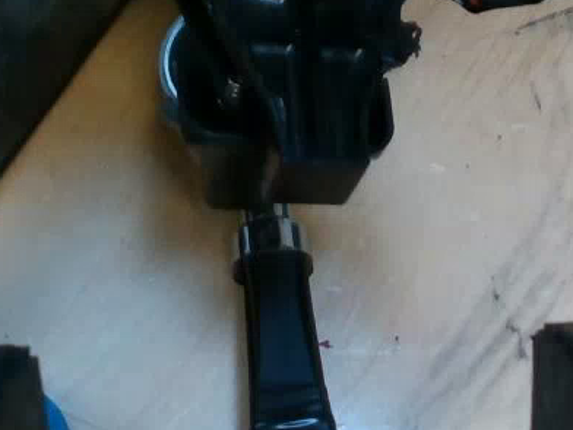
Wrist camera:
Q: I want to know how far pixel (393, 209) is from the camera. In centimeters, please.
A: around 30.9 centimeters
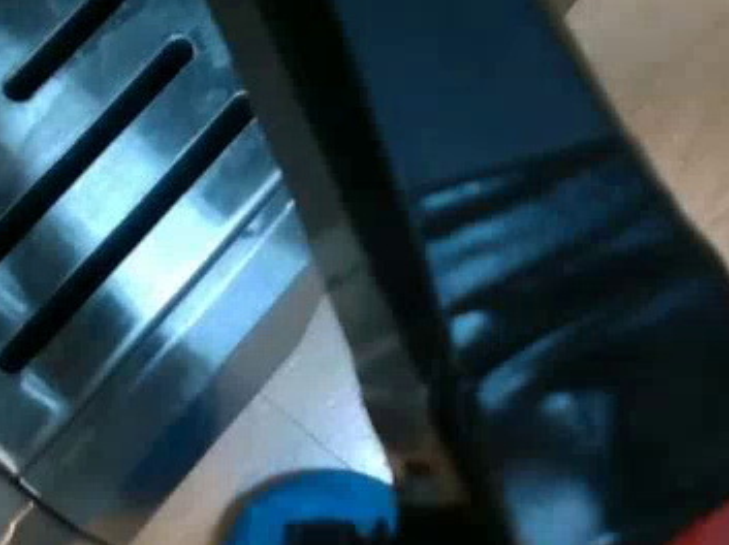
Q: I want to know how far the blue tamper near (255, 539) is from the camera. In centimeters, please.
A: around 25.8 centimeters
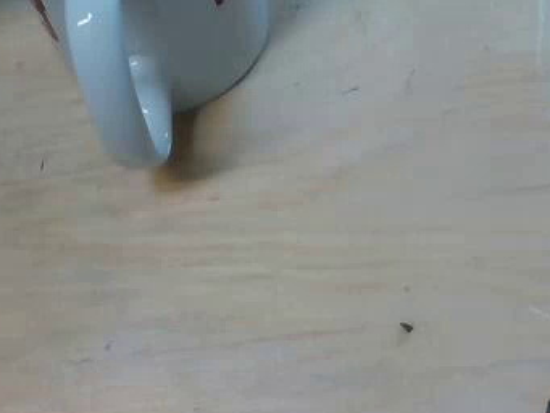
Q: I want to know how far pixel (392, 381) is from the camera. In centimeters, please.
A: around 28.6 centimeters
